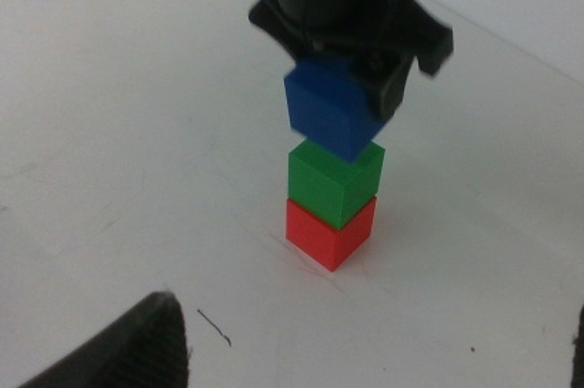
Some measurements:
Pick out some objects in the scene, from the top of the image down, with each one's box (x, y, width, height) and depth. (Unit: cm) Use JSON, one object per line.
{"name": "green cube", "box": [288, 140, 96, 90], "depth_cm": 44.6}
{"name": "red cube", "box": [286, 197, 91, 74], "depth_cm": 48.9}

